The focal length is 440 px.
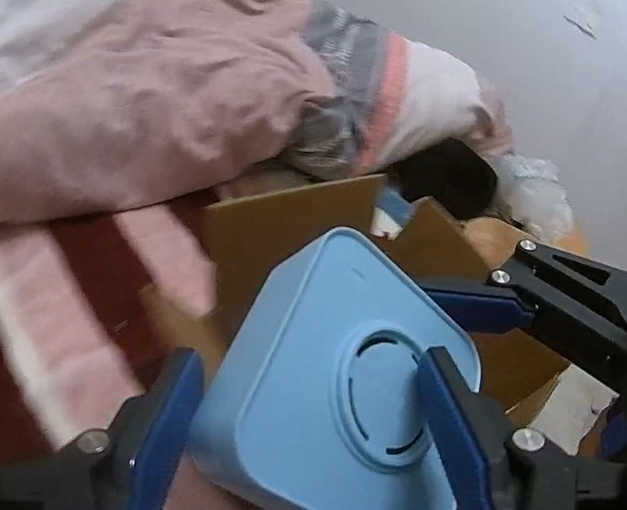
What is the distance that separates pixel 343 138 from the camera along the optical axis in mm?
545

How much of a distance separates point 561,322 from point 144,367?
287 mm

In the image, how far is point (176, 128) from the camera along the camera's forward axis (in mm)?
422

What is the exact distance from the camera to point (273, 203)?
0.799 feet

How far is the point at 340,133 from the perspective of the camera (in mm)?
539

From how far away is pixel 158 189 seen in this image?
0.44 metres

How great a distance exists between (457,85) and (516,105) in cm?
132.3

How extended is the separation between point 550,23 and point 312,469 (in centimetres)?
204.6

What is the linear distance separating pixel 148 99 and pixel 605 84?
5.978 ft

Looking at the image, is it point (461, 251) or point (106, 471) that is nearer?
point (106, 471)

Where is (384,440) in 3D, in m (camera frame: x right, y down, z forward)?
(0.019, 0.049, 0.107)

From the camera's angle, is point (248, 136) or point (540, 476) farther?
point (248, 136)

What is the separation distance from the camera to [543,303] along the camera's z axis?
142 mm

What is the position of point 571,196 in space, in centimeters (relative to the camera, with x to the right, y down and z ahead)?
(114.7, -25.0, 169.1)

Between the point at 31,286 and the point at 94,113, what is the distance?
17.7 cm

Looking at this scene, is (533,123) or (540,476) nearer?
(540,476)

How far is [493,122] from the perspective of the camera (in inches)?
27.46

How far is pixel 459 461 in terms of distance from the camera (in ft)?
0.27

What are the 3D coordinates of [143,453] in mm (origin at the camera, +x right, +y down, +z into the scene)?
(-34, 40, 77)

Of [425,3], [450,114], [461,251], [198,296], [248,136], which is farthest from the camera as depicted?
[425,3]

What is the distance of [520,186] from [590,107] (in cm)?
145.7

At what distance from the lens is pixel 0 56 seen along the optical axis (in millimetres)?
352

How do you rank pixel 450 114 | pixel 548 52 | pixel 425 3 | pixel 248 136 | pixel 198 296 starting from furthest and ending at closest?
pixel 425 3 > pixel 548 52 > pixel 450 114 > pixel 248 136 > pixel 198 296
